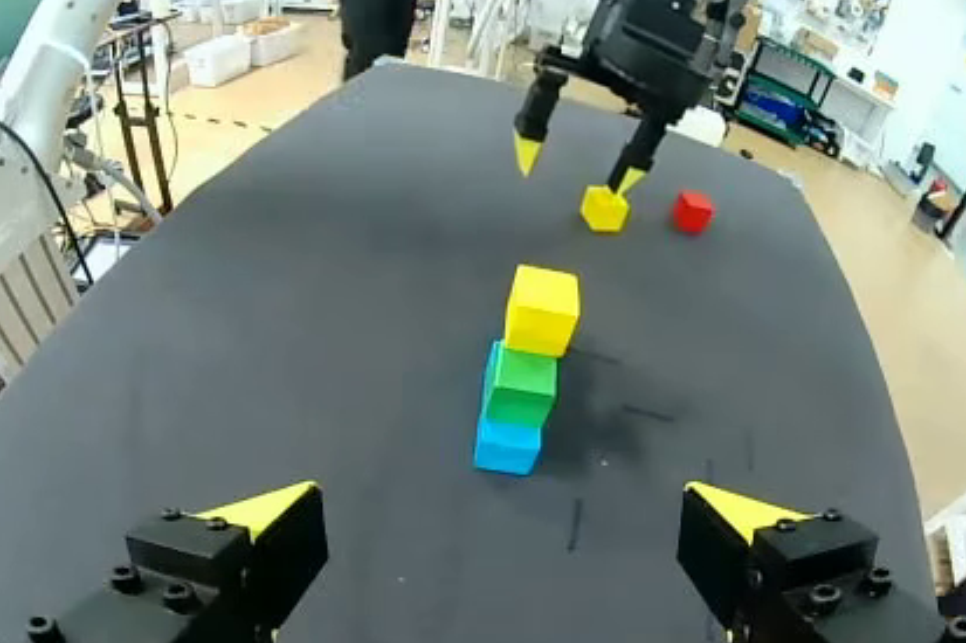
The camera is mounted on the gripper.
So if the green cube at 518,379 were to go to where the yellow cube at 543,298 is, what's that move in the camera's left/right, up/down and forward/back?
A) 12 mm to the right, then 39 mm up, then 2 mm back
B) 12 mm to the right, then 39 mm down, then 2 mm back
A
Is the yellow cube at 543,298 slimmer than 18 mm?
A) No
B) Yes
A
